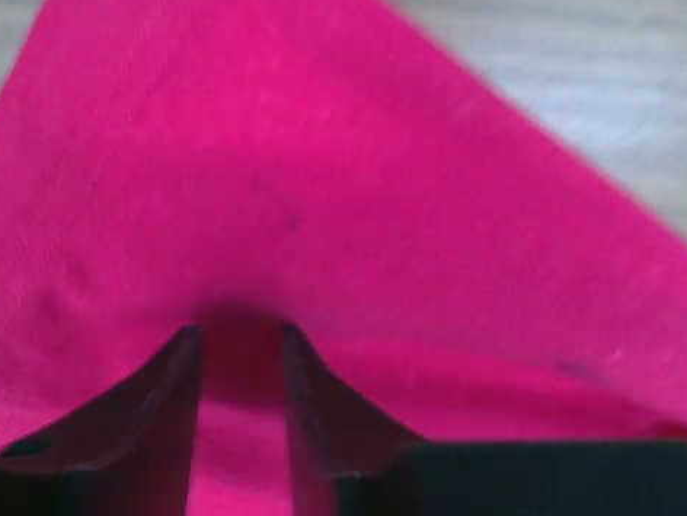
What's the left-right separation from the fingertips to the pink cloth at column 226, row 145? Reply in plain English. 0.3 centimeters to the left to line up with the pink cloth.
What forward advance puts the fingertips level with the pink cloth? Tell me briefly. 3.2 centimeters along the approach axis.
